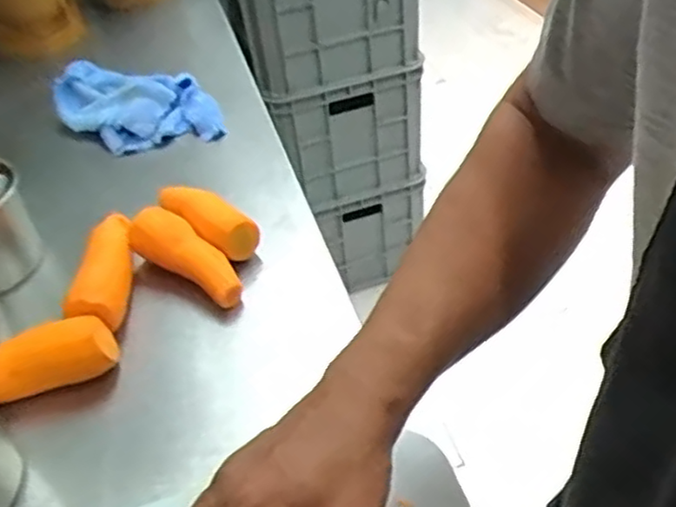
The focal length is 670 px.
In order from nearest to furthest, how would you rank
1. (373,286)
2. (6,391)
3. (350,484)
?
(350,484) → (6,391) → (373,286)

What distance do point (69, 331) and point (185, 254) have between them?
117 millimetres

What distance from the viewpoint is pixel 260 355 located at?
54.1 cm

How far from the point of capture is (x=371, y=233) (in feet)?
5.029

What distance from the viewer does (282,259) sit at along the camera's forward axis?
0.621 metres

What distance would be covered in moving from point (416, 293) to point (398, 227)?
1223mm

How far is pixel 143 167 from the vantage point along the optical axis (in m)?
0.789

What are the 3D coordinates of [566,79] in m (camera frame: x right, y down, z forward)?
(0.114, -0.087, 0.335)

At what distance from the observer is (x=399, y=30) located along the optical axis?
1287 mm

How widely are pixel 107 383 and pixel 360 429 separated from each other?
0.264 m

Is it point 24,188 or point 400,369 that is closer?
point 400,369

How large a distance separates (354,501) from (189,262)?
310mm

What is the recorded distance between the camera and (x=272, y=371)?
530 mm

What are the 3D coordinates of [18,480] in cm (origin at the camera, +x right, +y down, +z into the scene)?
(-22.1, 15.8, 46.5)

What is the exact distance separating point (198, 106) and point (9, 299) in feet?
1.054

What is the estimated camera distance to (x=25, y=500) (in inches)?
17.90

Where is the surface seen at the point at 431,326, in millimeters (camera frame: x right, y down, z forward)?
(49, 39, 355)

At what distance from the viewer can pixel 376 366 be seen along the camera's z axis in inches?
13.50

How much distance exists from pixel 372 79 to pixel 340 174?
0.217m

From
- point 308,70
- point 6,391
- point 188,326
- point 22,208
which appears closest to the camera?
point 6,391

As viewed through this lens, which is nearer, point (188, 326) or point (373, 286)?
point (188, 326)

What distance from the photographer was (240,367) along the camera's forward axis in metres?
0.527
